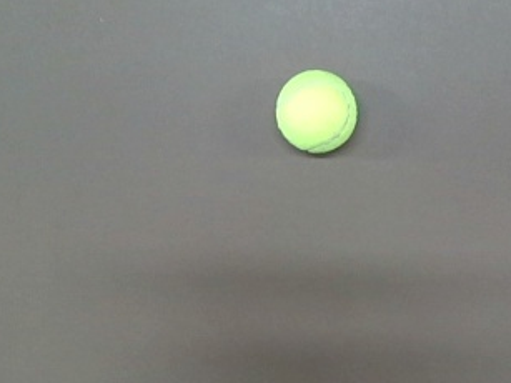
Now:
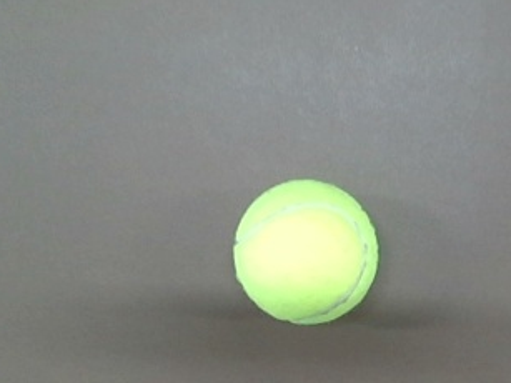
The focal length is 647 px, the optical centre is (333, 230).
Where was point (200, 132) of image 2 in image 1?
[251, 43]
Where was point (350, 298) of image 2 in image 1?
[341, 135]
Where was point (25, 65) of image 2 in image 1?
[146, 6]
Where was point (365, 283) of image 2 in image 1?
[350, 126]
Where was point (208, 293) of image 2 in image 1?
[260, 141]
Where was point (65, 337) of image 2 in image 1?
[177, 169]
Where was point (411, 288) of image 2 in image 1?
[379, 134]
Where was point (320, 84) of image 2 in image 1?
[321, 11]
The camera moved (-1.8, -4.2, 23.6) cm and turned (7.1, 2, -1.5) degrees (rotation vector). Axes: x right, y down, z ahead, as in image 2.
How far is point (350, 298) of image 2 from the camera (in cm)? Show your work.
In image 1: (341, 135)
Lens distortion: small
With the camera's turn undone = (341, 135) rotated by (-7.1, -2, 1.5) degrees = (320, 216)
Parallax in y = 216 - 298 = -82 px
Pixels from centre = 216 - 230 = -14 px
Depth = (focal length * move down - pixels from centre * move ahead) / parallax = (647 * (-4.2) - (-14) * 23.6) / (-82) = (-2717.4 - (-330.4)) / (-82) = -2387 / (-82) = 29.1 cm
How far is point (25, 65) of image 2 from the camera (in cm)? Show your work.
In image 1: (146, 6)
Lens distortion: small
With the camera's turn undone = (146, 6) rotated by (-7.1, -2, 1.5) degrees = (133, 86)
Parallax in x = 133 - 25 = 108 px
Pixels from centre = 133 - 333 = -200 px
Depth = (focal length * move right - pixels from centre * move ahead) / parallax = (647 * (-1.8) - (-200) * 23.6) / 108 = (-1164.6 - (-4720)) / 108 = 3555.4 / 108 = 32.9 cm
